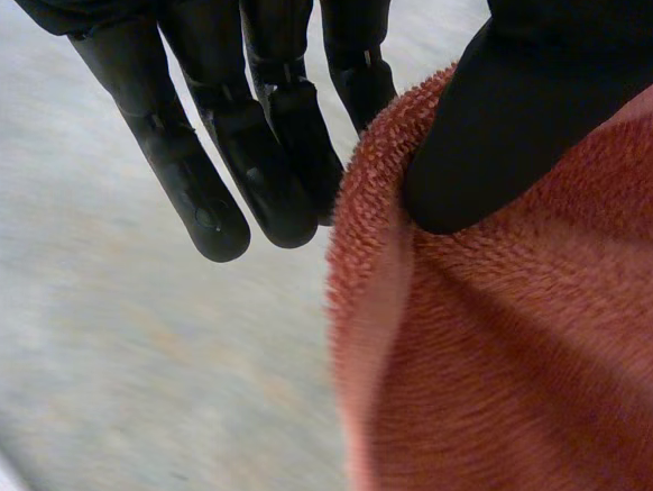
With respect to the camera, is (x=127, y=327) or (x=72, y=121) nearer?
(x=127, y=327)

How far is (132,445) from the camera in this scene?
51.3 cm

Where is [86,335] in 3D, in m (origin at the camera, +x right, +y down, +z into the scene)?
(-0.301, 0.113, 0.556)

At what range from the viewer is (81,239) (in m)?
0.595

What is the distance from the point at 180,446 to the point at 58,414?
0.518 ft

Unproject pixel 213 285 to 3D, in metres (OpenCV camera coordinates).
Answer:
(-0.142, 0.051, 0.559)

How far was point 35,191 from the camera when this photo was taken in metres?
0.624

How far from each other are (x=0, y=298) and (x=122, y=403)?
22.7 cm

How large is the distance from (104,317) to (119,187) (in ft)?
0.589

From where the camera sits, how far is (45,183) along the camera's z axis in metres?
0.626

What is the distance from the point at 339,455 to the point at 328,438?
0.070 ft

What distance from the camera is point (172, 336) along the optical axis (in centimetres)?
54.5

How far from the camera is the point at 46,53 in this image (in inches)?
27.36

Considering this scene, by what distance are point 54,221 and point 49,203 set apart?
2.9 centimetres

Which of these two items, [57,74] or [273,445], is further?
[57,74]

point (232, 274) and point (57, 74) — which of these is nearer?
point (232, 274)

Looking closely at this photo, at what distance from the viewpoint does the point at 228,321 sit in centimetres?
54.3

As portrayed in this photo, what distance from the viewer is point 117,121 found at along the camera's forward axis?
64.3cm

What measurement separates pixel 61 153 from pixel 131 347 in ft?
1.014

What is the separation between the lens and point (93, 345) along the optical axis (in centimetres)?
55.2

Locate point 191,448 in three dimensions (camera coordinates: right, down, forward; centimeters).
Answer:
(-15.5, 23.4, 50.6)
